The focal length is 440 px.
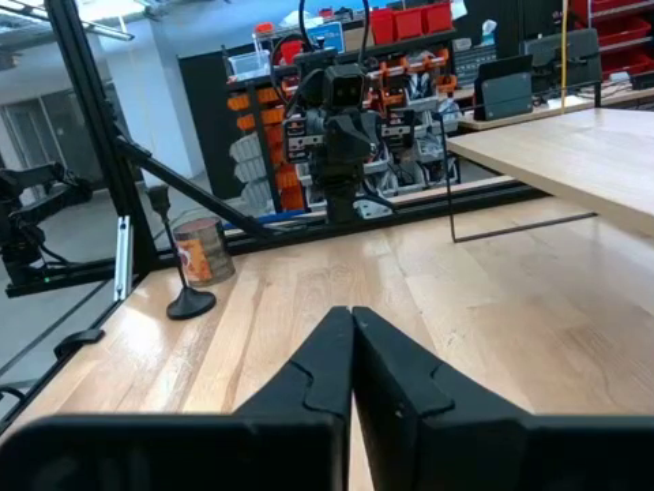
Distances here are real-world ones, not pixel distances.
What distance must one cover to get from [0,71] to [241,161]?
10.353 feet

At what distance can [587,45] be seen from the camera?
2.805 metres

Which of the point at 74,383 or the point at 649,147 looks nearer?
the point at 649,147

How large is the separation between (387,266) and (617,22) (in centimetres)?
435.5

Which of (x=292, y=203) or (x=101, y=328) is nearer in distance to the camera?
(x=101, y=328)

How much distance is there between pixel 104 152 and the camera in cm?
70.9

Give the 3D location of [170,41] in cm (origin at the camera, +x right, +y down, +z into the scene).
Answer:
(-164.4, -214.3, 455.3)

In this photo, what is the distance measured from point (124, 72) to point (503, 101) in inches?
158.64

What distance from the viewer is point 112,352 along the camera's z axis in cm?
52.2

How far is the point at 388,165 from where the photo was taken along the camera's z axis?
2464 millimetres

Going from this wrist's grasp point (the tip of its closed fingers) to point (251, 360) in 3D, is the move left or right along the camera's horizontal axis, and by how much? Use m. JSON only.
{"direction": "left", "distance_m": 0.083}

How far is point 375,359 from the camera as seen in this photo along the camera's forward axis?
0.079 metres

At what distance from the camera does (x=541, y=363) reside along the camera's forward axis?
0.362 m

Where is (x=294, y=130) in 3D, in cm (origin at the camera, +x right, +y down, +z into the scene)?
(-4.2, -14.9, 57.0)

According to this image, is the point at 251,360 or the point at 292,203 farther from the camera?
the point at 292,203

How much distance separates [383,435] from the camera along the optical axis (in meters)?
0.076

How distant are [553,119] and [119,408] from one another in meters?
0.600

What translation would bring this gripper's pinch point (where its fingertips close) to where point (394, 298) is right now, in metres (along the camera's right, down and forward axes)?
(0.073, 0.042, 0.409)

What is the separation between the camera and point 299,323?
1.645ft

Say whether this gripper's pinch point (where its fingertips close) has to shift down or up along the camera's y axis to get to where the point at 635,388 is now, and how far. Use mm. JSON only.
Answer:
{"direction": "down", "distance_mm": 82}

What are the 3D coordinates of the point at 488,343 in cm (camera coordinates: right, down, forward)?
(14.5, 8.8, 40.2)

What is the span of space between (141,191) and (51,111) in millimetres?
4584

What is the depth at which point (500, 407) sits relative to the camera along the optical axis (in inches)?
2.41

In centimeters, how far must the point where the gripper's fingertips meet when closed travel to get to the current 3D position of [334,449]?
7.4

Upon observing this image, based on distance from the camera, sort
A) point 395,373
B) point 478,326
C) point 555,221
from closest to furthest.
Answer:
point 395,373 < point 478,326 < point 555,221

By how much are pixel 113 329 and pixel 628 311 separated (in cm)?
59.0

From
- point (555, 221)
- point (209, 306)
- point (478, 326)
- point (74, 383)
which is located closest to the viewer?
point (478, 326)
